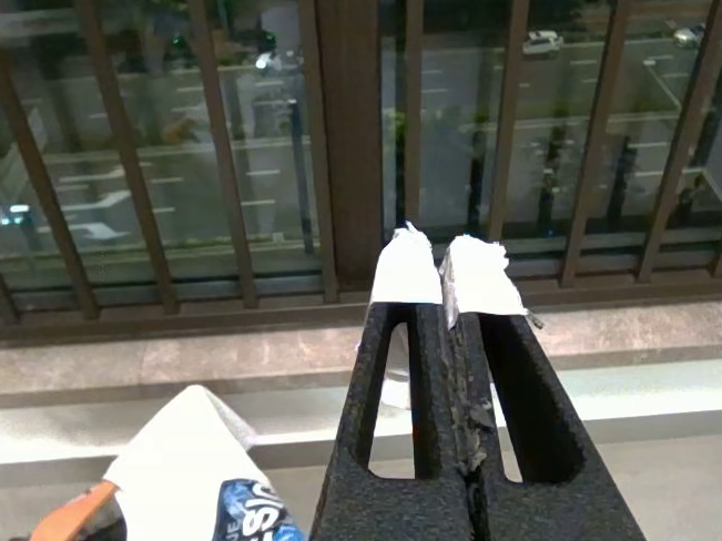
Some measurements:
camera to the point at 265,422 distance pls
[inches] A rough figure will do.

About 48 inches from the camera.

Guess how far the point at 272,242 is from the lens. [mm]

1117 millimetres from the camera.

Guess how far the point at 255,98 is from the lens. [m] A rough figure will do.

The depth is 0.94 metres.

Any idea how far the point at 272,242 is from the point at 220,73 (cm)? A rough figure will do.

Somewhere around 29 centimetres.

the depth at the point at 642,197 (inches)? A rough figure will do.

42 inches or so.

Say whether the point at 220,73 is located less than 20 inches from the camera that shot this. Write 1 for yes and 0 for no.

0

